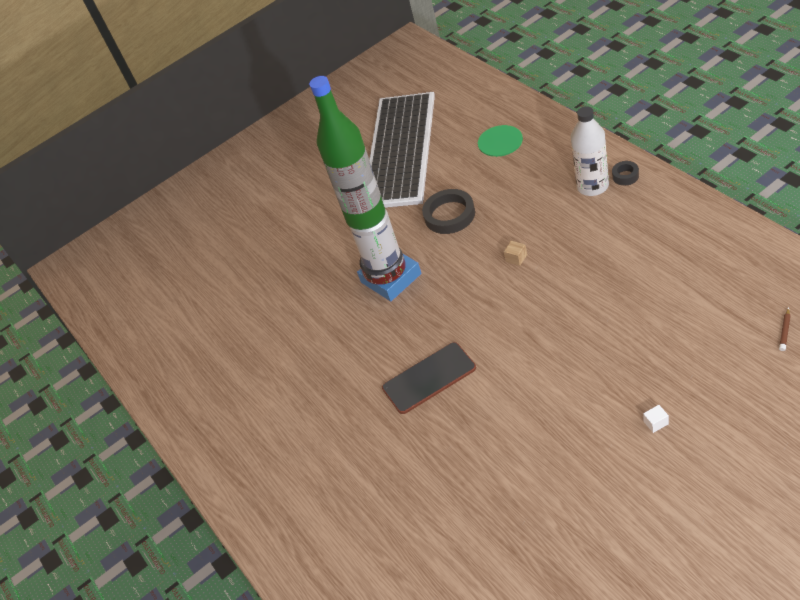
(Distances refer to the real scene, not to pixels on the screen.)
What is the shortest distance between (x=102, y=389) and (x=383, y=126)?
137.4 cm

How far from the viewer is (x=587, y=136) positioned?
5.902ft

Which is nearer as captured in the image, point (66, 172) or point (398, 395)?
point (398, 395)

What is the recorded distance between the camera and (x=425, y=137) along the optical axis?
6.929 feet

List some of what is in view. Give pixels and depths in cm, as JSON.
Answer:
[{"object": "can", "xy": [377, 245], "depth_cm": 175.1}, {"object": "bottle", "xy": [346, 161], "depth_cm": 160.5}]

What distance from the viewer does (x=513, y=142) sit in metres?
2.051

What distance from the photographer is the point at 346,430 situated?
1669mm

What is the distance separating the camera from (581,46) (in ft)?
11.639

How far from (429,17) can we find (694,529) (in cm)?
257.6

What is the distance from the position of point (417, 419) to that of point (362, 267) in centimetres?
33.3

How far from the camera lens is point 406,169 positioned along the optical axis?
2.053m

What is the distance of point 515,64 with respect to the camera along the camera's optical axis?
356.7cm

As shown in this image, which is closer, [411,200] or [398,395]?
[398,395]

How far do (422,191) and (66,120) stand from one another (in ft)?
6.843

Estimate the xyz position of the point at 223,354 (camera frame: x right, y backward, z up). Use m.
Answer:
(-0.341, -1.849, -0.105)

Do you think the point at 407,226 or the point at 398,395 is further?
the point at 407,226

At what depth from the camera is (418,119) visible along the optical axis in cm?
215.8

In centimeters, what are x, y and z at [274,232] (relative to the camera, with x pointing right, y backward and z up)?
(-26.8, -204.3, 14.4)
